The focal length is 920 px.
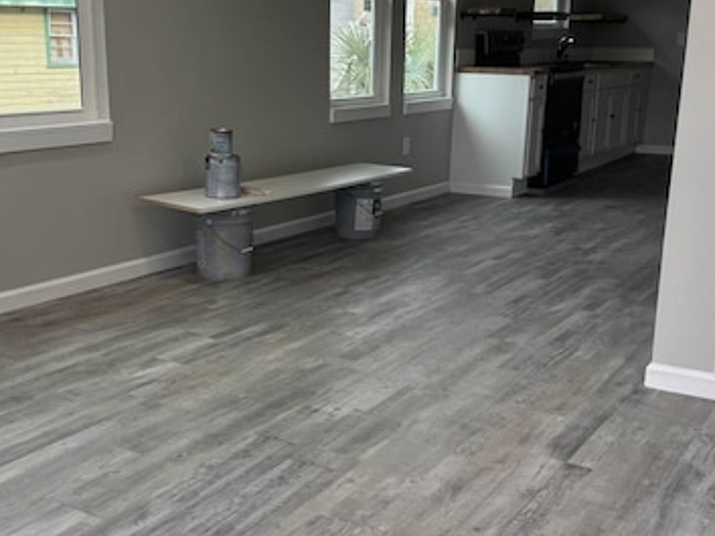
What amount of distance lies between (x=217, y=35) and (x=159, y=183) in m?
0.88

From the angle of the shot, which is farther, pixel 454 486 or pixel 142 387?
pixel 142 387

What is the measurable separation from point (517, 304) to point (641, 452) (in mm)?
1563

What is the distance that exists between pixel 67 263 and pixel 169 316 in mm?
629

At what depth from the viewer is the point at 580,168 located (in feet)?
27.2

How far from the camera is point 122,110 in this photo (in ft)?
14.3

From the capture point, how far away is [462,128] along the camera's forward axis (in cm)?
722

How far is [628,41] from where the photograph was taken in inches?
394

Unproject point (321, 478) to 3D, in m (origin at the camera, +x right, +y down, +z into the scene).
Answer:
(-0.10, 0.59, 2.55)

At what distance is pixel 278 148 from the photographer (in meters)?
5.44

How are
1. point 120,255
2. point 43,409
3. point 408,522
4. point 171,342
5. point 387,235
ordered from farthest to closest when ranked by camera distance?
point 387,235 > point 120,255 > point 171,342 > point 43,409 > point 408,522

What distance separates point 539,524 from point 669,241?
1289 mm

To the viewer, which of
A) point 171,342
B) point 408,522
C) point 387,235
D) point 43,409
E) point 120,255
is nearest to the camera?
point 408,522

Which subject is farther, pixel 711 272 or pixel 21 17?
pixel 21 17

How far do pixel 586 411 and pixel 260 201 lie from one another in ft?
6.80

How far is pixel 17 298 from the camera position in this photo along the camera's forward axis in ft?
13.1

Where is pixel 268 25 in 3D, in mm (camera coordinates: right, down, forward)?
(-507, -1385, 5219)

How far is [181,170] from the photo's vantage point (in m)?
4.73

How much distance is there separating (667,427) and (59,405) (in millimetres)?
1973

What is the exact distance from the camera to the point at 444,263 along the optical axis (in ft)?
16.4

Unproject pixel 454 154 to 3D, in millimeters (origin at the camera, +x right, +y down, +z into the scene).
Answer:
(775, -903, 7298)

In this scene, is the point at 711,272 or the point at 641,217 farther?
the point at 641,217

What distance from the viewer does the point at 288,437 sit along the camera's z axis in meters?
2.80
